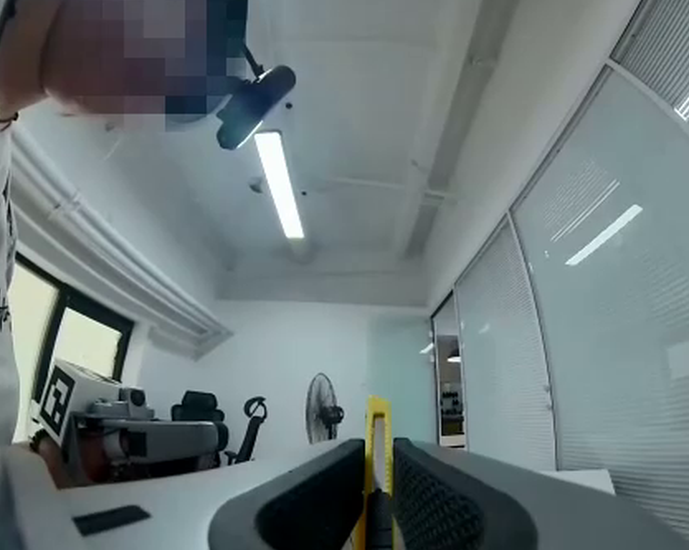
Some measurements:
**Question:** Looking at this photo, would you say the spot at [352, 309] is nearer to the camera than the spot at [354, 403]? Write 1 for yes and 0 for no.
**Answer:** 0

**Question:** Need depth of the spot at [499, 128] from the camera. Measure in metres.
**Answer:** The depth is 1.58 meters.

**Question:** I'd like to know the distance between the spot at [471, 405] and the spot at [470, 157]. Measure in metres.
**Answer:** Somewhere around 2.26 meters.

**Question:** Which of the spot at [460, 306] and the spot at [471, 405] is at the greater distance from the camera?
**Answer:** I think the spot at [460, 306].

